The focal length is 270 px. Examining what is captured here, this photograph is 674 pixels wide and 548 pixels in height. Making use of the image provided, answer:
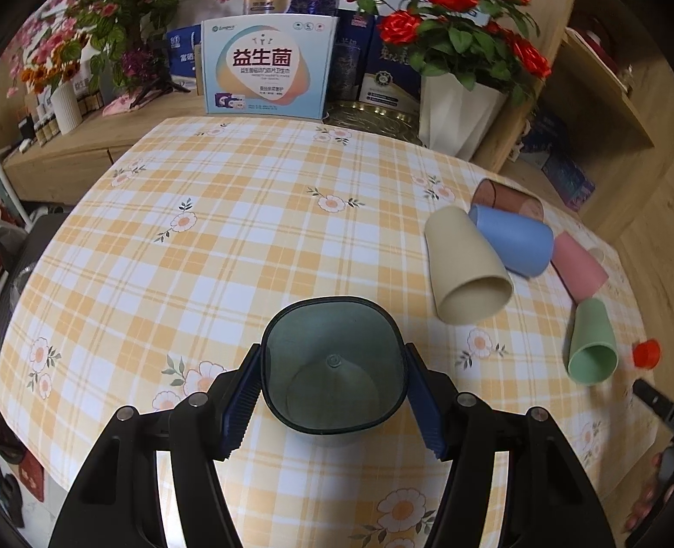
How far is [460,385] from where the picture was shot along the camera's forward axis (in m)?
0.20

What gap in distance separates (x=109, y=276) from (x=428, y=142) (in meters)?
0.57

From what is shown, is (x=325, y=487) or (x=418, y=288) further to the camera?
(x=418, y=288)

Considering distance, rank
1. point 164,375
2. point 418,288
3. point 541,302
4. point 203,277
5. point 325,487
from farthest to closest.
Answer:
point 541,302, point 418,288, point 203,277, point 164,375, point 325,487

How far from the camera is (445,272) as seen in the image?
0.21 m

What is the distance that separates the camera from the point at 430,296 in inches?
9.83

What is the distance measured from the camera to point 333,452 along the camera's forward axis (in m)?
0.16

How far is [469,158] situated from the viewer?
477 mm

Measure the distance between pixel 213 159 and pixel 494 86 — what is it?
0.46 meters

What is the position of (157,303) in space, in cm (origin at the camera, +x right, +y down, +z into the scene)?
(-16.0, 2.6, 19.8)

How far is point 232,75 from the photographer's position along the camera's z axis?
0.41 metres

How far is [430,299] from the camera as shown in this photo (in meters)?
0.25

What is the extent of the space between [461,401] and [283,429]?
0.14 metres

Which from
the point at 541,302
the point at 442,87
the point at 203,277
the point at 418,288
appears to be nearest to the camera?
the point at 203,277

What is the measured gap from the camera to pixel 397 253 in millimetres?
274

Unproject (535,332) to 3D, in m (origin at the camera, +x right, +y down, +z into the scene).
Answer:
(0.235, 0.068, 0.246)

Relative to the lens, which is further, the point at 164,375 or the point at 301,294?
the point at 301,294

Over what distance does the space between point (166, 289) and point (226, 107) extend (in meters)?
0.48

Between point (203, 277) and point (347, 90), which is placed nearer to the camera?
point (203, 277)

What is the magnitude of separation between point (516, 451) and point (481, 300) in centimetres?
20.2

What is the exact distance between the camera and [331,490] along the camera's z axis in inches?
5.58

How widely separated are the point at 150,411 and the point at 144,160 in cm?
37.0

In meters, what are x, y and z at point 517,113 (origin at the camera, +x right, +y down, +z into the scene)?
(0.327, -0.290, 0.333)
